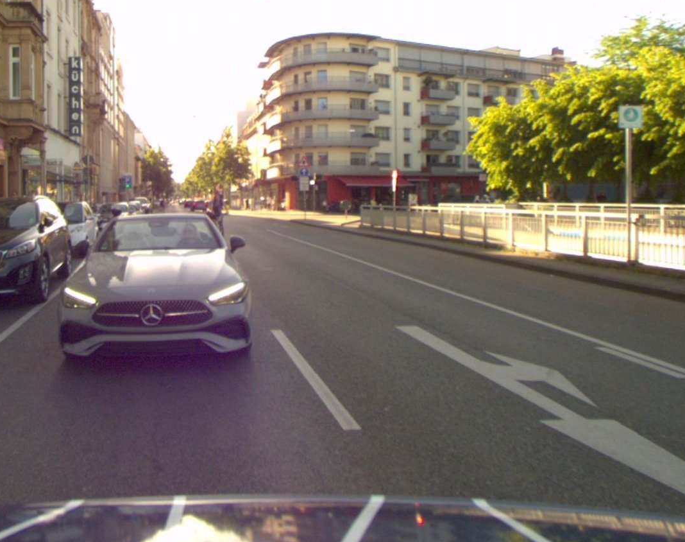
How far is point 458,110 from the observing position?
71.9 m

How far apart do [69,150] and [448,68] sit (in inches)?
1936

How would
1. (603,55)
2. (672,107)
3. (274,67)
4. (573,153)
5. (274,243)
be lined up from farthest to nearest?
(274,67), (603,55), (573,153), (672,107), (274,243)

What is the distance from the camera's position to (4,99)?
758 inches

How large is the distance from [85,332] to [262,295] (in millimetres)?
5304

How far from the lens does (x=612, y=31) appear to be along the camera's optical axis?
4763cm

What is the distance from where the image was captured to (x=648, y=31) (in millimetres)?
48730

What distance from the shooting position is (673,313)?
33.9 feet

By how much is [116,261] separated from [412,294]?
5261 mm

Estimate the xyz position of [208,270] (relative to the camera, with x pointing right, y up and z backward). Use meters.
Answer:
(-1.42, -0.01, -6.01)

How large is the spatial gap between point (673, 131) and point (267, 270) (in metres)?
20.4

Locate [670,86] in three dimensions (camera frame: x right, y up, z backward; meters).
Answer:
(12.65, 7.63, -27.49)

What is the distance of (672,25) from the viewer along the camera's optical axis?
46.5 metres

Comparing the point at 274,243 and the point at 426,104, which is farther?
the point at 426,104

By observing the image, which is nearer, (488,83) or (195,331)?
(195,331)

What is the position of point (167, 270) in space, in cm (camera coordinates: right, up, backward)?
(-179, -1, -576)

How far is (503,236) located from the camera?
1716cm

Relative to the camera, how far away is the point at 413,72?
6645 centimetres

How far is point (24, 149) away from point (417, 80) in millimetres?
52446

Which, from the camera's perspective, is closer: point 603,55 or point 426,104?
point 603,55

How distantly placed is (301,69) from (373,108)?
28.3ft

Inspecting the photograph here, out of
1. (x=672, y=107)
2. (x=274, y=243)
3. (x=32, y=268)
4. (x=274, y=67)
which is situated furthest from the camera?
(x=274, y=67)

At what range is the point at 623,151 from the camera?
2998cm
